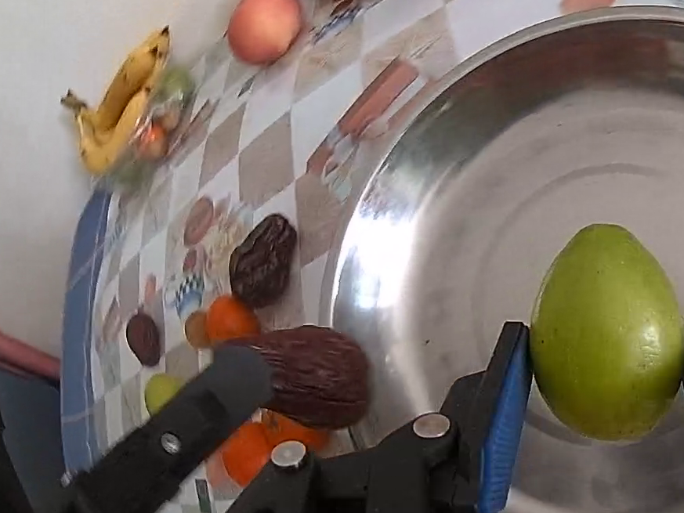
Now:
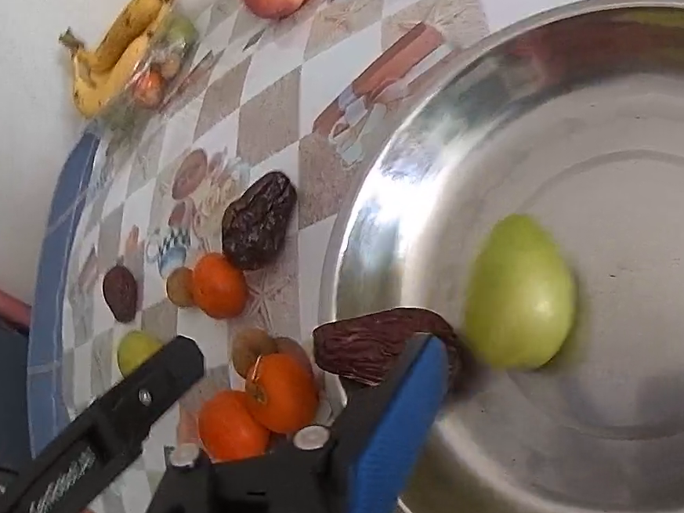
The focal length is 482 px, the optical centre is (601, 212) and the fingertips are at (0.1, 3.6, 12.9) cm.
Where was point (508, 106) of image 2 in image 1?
[478, 133]
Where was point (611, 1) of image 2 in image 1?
[567, 21]
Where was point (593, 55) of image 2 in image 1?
[556, 75]
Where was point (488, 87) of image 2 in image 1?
[458, 118]
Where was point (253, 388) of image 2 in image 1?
[268, 419]
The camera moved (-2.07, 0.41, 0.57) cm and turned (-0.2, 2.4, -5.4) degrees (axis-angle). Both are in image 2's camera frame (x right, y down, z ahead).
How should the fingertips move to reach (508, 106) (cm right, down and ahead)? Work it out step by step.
In image 1: (478, 133)
Lens distortion: small
With the camera's turn undone = (478, 133) rotated by (0.2, -2.4, 5.4) degrees = (464, 118)
Shift in x = 464 - 508 = -44 px
Pixels from centre = 464 - 601 = -137 px
Depth = (focal length * move right - pixels from centre * move ahead) / shift = (482 * (-2.07) - (-137) * 0.57) / (-44) = (-997.74 - (-78.09)) / (-44) = -919.65 / (-44) = 20.9 cm
Right of the camera: about -4.2 cm
Down from the camera: about -4.8 cm
From the fingertips = (right, down, depth) - fingertips = (-4.2, -4.8, 20.9) - (0.1, 3.6, 12.9) = (-4.3, -8.4, 8.0) cm
Between the fingers? no
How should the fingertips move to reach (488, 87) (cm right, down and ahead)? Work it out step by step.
In image 1: (458, 118)
Lens distortion: small
With the camera's turn undone = (458, 118) rotated by (0.2, -2.4, 5.4) degrees = (445, 101)
Shift in x = 445 - 488 = -43 px
Pixels from centre = 445 - 601 = -156 px
Depth = (focal length * move right - pixels from centre * move ahead) / shift = (482 * (-2.07) - (-156) * 0.57) / (-43) = (-997.74 - (-88.92)) / (-43) = -908.82 / (-43) = 21.1 cm
Right of the camera: about -5.2 cm
Down from the camera: about -5.7 cm
From the fingertips = (right, down, depth) - fingertips = (-5.2, -5.7, 21.1) - (0.1, 3.6, 12.9) = (-5.3, -9.3, 8.2) cm
Between the fingers? no
